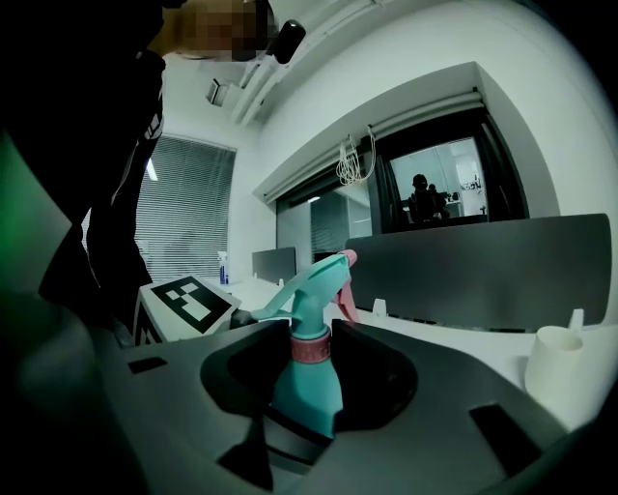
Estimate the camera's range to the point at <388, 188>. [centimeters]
approximately 83.6 cm
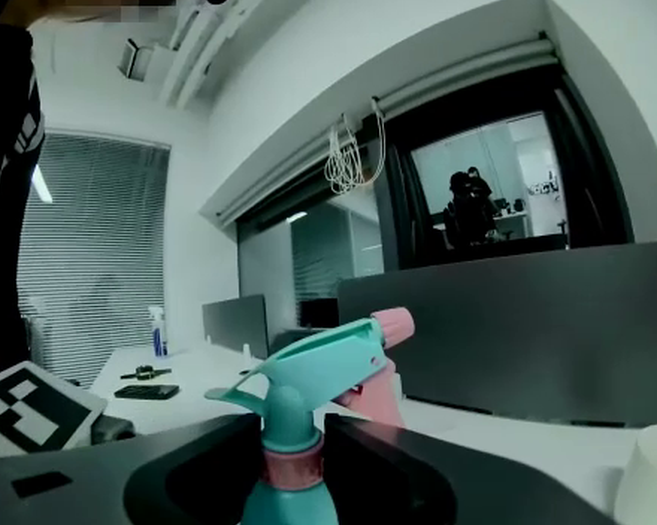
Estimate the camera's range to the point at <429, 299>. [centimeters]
approximately 37.3 cm
